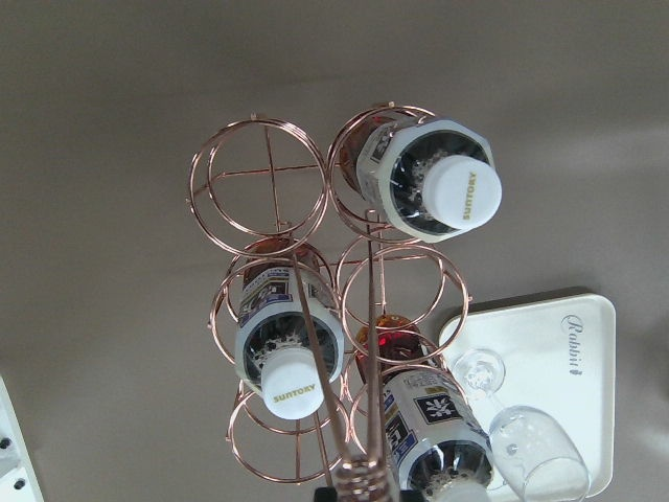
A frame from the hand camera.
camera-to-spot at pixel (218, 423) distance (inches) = 24
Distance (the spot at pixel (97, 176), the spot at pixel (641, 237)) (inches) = 25
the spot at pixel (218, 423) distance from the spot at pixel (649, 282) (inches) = 23
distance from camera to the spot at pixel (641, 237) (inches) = 24
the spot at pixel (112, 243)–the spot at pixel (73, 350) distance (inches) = 6
